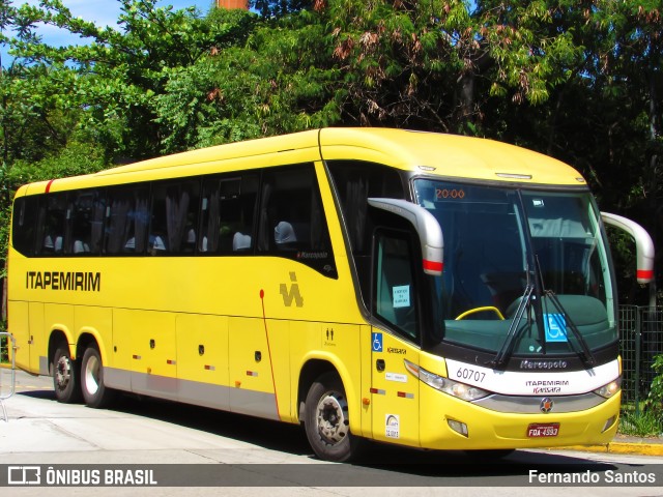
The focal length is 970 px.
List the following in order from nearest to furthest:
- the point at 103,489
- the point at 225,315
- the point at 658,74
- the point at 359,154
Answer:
the point at 103,489, the point at 359,154, the point at 225,315, the point at 658,74

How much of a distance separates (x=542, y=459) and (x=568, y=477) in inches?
69.4

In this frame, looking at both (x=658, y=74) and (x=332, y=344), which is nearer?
(x=332, y=344)

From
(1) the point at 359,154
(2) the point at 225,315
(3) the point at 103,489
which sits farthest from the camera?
(2) the point at 225,315

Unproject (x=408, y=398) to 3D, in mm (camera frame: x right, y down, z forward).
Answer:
(758, 1470, 9477)

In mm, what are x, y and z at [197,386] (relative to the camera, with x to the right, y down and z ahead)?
(-1829, 1885, 13156)

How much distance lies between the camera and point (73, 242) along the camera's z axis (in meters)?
16.6

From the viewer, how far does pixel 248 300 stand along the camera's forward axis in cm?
1206

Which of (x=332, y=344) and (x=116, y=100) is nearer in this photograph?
(x=332, y=344)

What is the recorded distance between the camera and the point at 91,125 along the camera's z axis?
2519 cm

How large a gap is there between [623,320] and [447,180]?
18.8 ft

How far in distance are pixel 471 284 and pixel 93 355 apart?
8660 millimetres

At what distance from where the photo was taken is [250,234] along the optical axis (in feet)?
39.5

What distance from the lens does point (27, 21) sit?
87.5 feet

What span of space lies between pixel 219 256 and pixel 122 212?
10.4 ft

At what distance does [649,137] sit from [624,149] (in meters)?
0.90

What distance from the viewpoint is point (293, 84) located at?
16.8 meters

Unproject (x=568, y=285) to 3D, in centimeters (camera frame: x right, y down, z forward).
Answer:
(242, 38, 985)

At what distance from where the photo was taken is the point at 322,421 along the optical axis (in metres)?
10.8

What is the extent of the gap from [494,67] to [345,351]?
7.65 m

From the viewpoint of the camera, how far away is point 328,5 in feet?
54.9

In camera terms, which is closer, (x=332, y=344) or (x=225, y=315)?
(x=332, y=344)

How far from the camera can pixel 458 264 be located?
9406mm
